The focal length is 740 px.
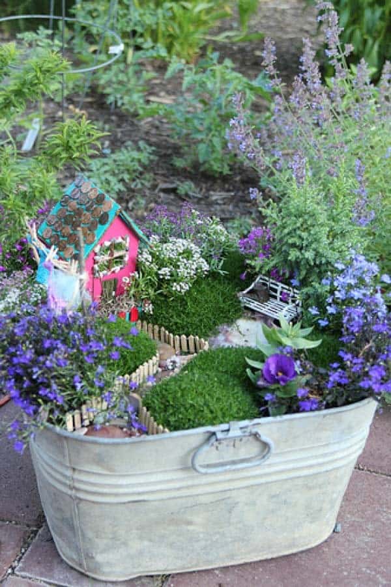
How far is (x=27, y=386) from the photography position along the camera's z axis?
6.16 ft

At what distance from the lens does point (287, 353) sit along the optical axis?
2082mm

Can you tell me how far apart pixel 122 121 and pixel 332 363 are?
10.7 ft

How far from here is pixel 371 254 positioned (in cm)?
271

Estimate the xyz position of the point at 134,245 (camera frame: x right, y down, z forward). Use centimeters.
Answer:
(-21, -17, 260)

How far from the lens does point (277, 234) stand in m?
2.53

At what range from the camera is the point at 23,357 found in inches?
72.3

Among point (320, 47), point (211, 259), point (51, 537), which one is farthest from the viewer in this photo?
point (320, 47)

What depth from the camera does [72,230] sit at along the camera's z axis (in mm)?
2420

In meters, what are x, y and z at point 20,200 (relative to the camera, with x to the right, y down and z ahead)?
(-0.60, -0.32, 2.55)

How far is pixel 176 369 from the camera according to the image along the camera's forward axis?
2.40m

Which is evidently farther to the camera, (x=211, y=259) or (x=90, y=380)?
(x=211, y=259)

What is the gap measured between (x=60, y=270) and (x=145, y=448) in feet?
1.98

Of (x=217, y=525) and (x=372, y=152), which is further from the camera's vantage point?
(x=372, y=152)

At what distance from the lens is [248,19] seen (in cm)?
620

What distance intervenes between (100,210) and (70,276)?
40cm

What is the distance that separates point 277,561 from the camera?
2.20 metres

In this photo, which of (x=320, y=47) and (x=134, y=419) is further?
(x=320, y=47)

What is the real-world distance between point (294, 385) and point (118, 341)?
1.60 feet

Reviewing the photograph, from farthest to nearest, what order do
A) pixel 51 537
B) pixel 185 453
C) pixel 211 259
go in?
pixel 211 259
pixel 51 537
pixel 185 453

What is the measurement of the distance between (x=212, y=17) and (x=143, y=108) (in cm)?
131

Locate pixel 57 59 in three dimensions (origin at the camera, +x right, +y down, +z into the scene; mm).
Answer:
(-452, -768, 2428)

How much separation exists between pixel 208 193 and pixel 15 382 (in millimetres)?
2615
